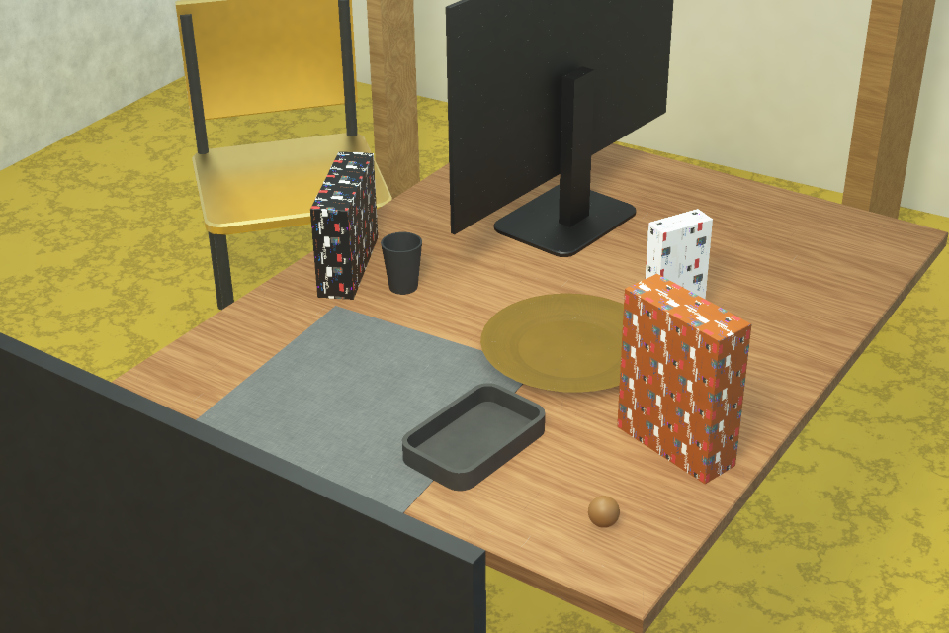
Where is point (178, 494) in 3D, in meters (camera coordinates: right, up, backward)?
(-0.291, -0.175, -1.357)

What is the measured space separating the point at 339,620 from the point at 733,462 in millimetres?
712

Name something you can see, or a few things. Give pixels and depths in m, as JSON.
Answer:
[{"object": "cup", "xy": [402, 261], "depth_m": 2.167}, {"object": "tray", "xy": [473, 436], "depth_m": 1.884}]

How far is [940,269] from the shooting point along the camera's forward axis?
384.0cm

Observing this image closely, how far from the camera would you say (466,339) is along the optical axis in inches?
82.49

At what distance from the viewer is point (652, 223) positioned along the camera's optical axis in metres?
2.044

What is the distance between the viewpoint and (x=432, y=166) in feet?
14.506

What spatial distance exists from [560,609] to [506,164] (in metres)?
0.991

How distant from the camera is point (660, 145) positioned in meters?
4.488

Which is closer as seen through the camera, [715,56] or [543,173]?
[543,173]

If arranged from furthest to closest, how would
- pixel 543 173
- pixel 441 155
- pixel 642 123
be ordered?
pixel 441 155 > pixel 642 123 > pixel 543 173

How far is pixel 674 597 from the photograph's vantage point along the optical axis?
108.82 inches

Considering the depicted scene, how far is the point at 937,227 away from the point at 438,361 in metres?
2.468

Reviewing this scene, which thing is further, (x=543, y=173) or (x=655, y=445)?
(x=543, y=173)

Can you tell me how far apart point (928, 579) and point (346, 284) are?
1411mm

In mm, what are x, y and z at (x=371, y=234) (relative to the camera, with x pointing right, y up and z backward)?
(-173, 136, -2304)

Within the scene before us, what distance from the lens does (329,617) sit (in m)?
1.304

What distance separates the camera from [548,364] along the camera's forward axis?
6.651 feet
